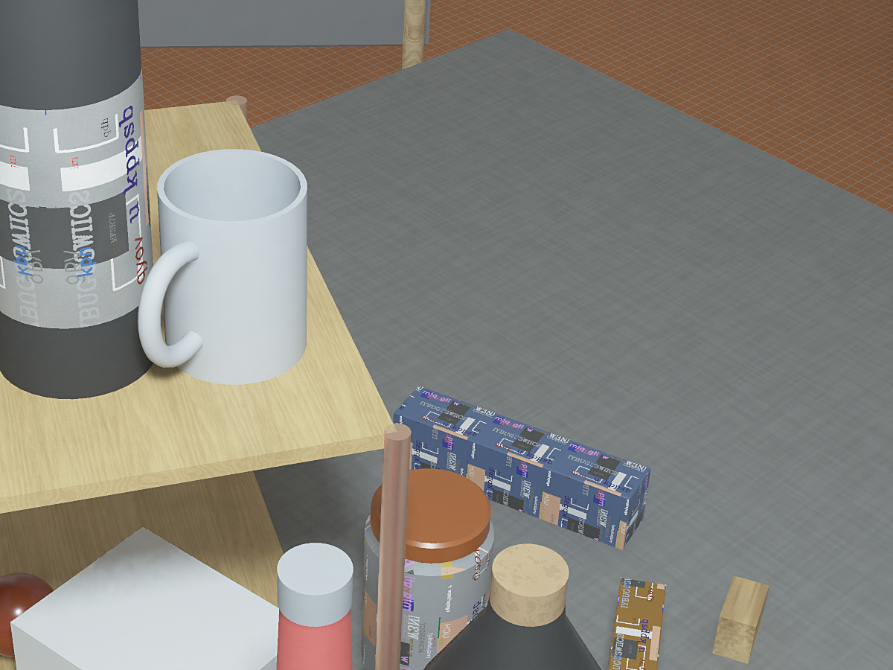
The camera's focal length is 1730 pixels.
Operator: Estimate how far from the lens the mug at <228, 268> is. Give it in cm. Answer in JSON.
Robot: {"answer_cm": 77.6}
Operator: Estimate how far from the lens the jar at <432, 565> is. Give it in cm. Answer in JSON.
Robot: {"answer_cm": 96.7}
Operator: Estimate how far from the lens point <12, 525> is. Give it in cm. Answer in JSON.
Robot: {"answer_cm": 112.4}
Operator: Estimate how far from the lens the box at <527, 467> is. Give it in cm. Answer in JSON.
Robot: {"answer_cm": 114.8}
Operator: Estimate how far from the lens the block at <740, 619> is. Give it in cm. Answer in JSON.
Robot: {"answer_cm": 105.3}
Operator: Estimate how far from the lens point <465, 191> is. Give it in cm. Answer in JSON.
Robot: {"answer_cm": 151.7}
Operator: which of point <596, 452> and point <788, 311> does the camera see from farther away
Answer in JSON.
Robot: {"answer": "point <788, 311>"}
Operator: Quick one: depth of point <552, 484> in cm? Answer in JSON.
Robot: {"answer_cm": 114.5}
